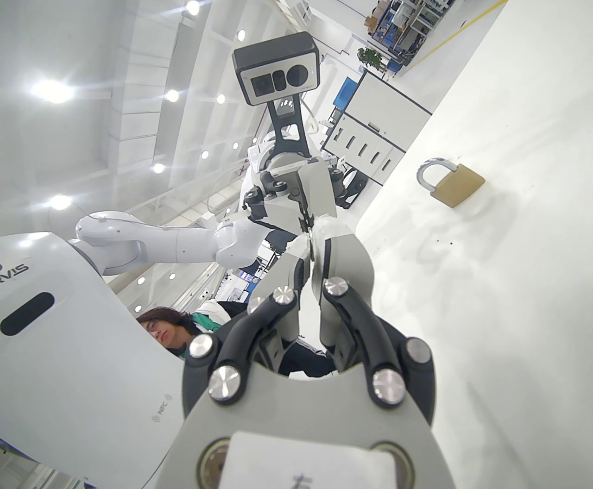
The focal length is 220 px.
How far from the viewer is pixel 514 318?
0.465 ft

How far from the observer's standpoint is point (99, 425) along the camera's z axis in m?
0.25

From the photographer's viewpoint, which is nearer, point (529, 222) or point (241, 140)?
point (529, 222)

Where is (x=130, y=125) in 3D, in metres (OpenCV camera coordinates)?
(-2.656, -1.677, 3.252)

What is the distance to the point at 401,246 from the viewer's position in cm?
33.8

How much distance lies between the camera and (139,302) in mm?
4936

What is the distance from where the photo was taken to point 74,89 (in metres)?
2.34

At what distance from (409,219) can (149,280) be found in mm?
5962

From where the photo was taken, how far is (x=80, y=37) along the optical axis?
6.794ft

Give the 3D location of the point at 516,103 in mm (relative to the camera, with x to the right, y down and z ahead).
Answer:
(251, -150, 238)

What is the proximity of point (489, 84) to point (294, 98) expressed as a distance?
0.32 meters

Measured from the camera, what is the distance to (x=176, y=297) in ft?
18.53

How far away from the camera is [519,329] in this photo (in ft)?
0.44

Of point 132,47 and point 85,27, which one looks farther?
point 132,47

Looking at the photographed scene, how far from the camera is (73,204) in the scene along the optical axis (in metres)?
3.06

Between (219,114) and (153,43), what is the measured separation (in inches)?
84.71

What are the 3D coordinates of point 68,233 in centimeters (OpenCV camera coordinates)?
(-364.8, 0.8, 317.4)

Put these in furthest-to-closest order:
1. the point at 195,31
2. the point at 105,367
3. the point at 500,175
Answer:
1. the point at 195,31
2. the point at 105,367
3. the point at 500,175

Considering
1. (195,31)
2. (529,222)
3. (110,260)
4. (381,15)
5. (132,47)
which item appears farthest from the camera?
(381,15)

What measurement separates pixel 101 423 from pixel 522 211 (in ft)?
1.75

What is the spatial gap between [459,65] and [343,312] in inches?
158.61

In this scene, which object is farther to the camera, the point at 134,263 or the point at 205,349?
the point at 134,263

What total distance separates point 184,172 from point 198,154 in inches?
21.41
